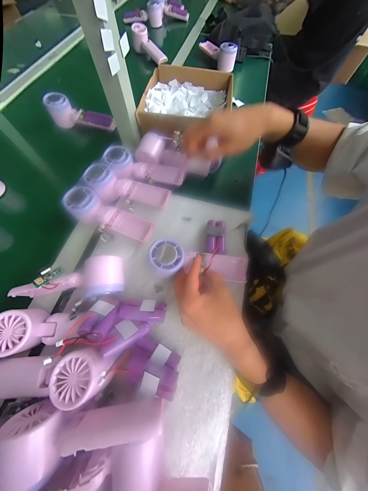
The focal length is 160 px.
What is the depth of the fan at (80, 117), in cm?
41.5
